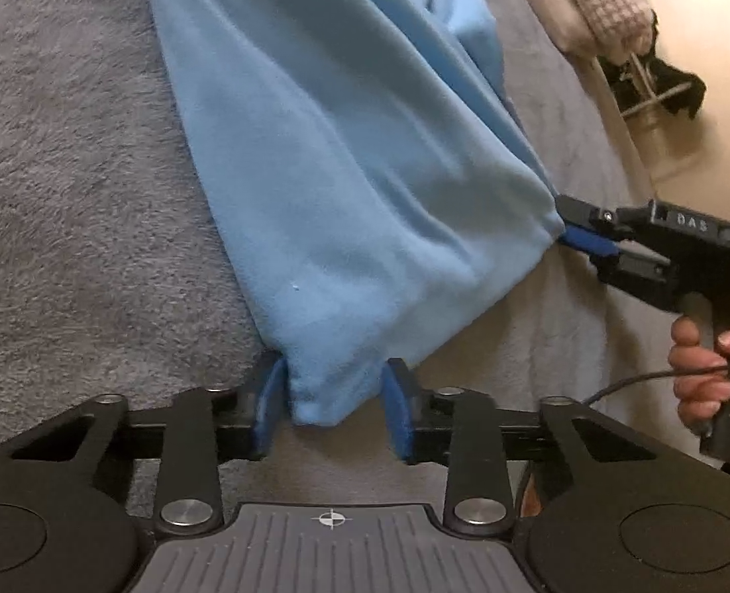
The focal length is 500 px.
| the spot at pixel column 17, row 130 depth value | 11.0cm |
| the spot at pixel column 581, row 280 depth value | 35.7cm |
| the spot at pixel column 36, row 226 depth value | 11.2cm |
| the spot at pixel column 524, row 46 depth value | 39.5cm |
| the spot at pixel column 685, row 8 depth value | 112.5cm |
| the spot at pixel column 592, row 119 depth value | 49.5cm |
